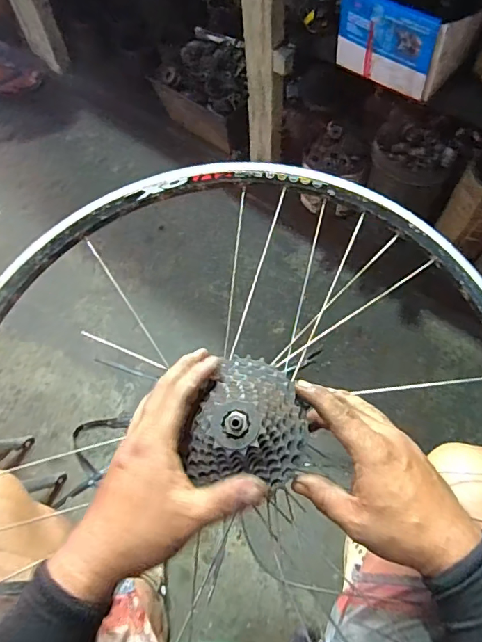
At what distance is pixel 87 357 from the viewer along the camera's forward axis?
1.104m

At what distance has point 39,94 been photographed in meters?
1.499

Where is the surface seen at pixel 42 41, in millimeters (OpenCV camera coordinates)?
(-540, -774, 1339)

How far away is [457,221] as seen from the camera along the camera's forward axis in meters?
0.966

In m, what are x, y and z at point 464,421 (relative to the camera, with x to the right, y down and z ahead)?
(0.473, 0.208, 0.988)

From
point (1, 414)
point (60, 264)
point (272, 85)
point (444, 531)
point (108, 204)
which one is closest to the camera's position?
point (444, 531)

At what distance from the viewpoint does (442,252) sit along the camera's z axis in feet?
1.595

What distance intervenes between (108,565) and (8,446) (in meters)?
0.695

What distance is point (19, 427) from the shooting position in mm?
1054

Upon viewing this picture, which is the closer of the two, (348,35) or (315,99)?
(348,35)

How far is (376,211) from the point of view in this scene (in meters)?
0.509

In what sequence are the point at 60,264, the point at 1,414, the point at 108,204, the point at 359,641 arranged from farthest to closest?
1. the point at 60,264
2. the point at 1,414
3. the point at 108,204
4. the point at 359,641

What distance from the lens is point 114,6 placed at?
4.606 feet

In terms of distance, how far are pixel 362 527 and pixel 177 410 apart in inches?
6.66

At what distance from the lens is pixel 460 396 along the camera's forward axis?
1.005 meters

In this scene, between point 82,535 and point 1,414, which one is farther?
point 1,414

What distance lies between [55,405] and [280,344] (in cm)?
49.5

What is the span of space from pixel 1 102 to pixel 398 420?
143.7 centimetres

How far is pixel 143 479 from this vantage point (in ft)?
1.224

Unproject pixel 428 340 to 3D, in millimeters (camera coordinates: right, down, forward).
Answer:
(432, 42, 1072)

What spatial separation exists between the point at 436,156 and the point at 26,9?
1.130 meters

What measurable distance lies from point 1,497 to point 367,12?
2.657 ft
